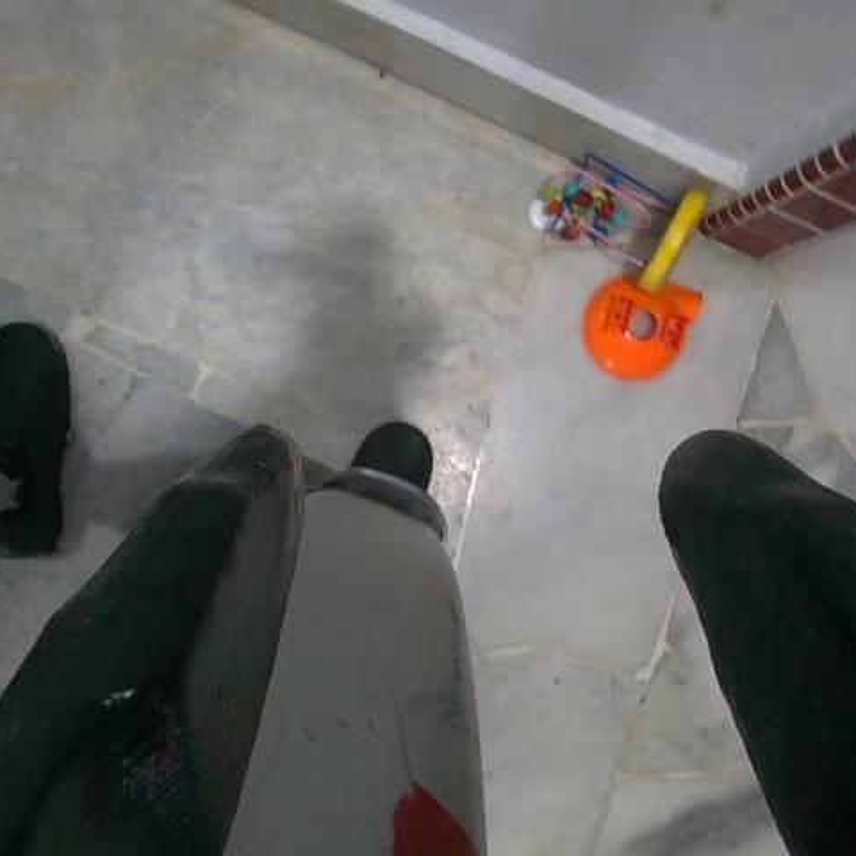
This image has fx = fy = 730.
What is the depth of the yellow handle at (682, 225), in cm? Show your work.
Actual size ≈ 8.4 cm
Opposite edges: (647, 292), (702, 188)
Apparent size = sqrt((702 - 647)^2 + (292 - 188)^2) = 118 px
Depth = focal length * actual size / apparent size = 730 * 8.4 / 118 = 52.0 cm
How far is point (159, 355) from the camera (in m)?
0.618
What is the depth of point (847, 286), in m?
0.628
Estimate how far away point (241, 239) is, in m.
0.615
